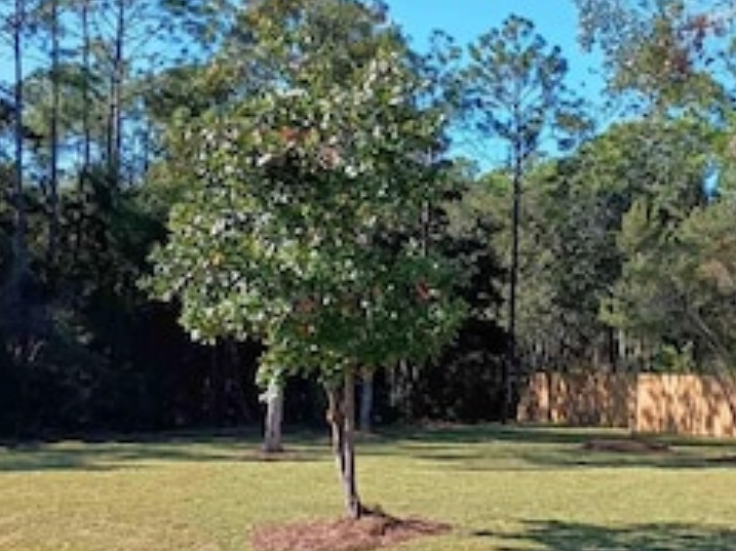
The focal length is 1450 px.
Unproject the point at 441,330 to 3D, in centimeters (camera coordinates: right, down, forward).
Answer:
(77, 57, 1494)

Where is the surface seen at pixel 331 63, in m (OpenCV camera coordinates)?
(-0.38, -2.30, 16.02)

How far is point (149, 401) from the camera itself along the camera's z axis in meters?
41.7

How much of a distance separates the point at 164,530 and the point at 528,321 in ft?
127

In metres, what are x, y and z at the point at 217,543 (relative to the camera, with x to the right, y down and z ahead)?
(-1.60, 2.86, 15.54)

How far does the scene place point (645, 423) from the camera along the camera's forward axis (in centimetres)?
4343

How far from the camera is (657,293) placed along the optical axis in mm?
32977

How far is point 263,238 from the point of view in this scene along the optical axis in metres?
14.6

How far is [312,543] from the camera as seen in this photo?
1483 centimetres

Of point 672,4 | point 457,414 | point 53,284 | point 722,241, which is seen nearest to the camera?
point 672,4

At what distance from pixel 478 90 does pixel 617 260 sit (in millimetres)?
8491

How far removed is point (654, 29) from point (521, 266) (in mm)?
35710

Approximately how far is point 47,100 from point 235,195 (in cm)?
3269

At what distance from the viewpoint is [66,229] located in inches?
1716

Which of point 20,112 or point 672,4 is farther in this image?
point 20,112

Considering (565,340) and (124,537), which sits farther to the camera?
(565,340)

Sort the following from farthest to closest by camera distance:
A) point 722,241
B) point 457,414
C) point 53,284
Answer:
point 457,414 > point 53,284 > point 722,241

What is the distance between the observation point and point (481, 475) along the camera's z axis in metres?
23.5

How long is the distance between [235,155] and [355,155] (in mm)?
1229

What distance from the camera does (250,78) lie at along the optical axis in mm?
32677

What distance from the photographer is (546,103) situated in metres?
49.4

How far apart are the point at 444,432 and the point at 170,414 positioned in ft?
27.5

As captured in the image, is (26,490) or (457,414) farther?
(457,414)
